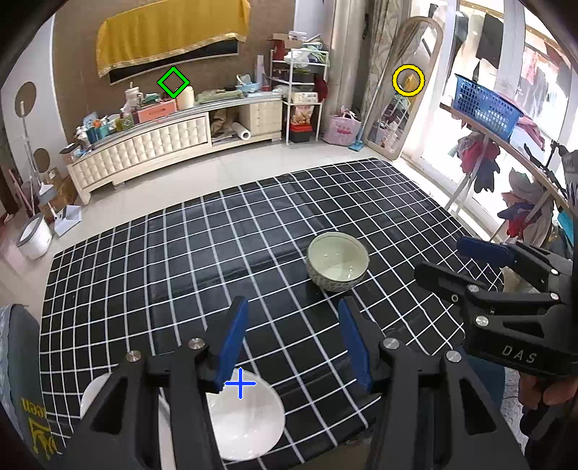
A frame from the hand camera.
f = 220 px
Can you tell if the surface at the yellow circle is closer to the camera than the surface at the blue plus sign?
nope
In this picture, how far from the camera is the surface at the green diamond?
1190mm
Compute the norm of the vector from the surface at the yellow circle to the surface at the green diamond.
2815mm
